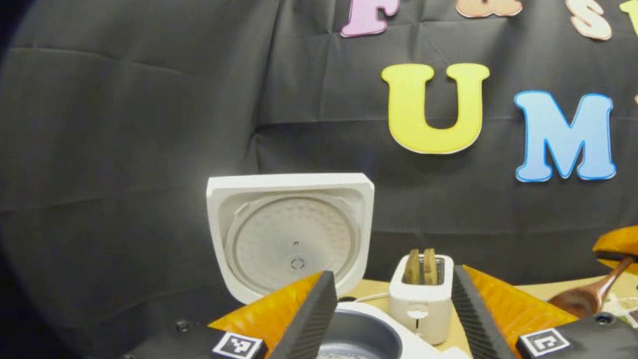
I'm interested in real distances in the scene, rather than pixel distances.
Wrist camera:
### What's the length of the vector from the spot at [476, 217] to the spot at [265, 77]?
roughly 101.0 centimeters

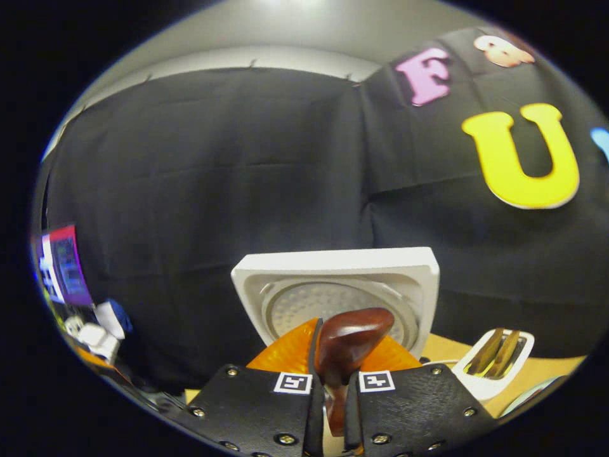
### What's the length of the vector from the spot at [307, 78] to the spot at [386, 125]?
roughly 54.4 centimeters

